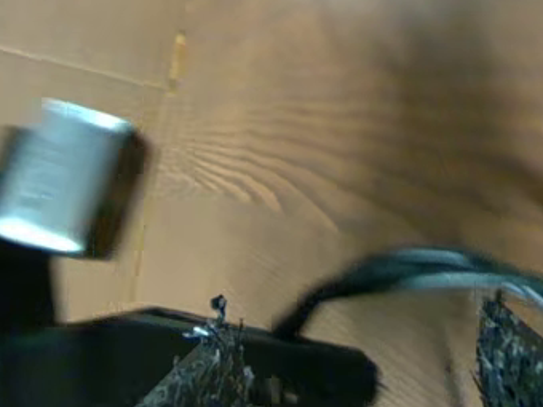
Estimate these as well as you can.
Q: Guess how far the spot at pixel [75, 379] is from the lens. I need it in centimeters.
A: 13.1 centimeters.
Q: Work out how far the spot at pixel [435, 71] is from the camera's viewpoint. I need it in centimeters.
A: 20.6 centimeters.
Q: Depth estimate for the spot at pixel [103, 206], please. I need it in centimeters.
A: 14.5 centimeters.
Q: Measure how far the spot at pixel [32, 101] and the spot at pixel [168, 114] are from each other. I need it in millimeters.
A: 177 millimeters.
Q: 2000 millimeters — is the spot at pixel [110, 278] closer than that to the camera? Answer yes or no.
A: Yes.
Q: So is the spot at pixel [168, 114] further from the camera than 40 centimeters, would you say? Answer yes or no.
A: Yes.
